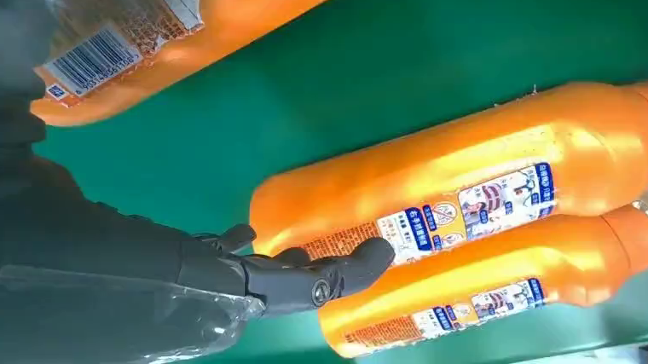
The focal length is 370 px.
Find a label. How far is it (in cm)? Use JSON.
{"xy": [517, 297], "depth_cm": 27.8}
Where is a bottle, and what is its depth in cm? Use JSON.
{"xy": [535, 266], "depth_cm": 26.8}
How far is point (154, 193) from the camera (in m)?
0.279
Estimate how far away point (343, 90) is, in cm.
22.1
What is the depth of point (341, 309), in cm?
30.8
